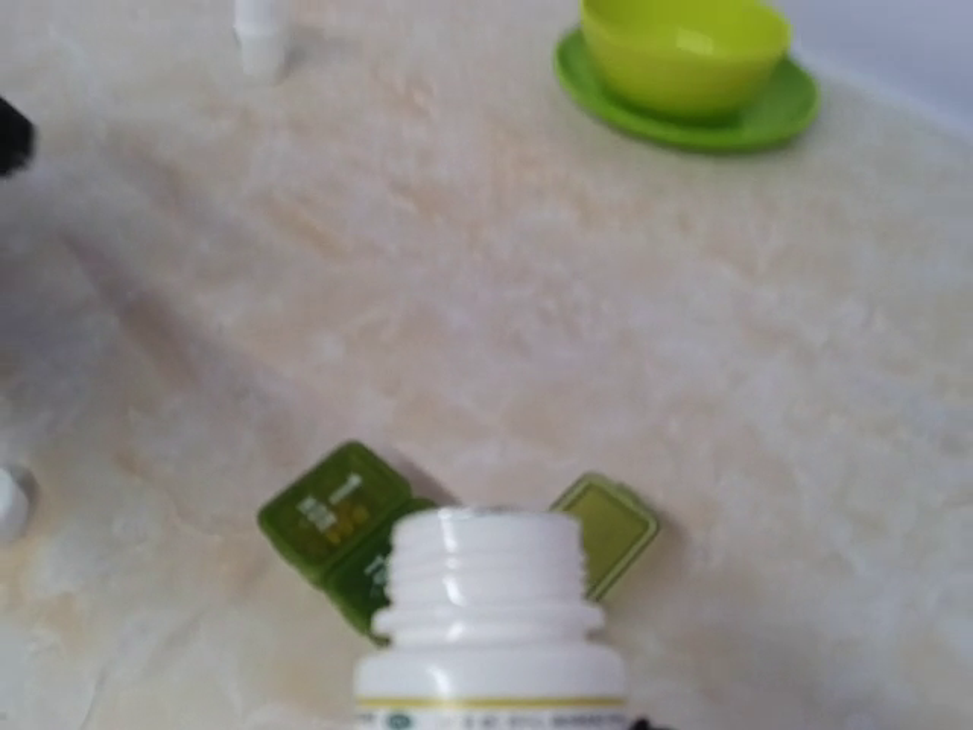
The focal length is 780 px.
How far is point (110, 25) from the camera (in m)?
0.497
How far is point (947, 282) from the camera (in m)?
0.327
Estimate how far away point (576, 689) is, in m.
0.080
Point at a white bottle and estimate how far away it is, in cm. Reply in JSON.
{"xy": [488, 622], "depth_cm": 8.5}
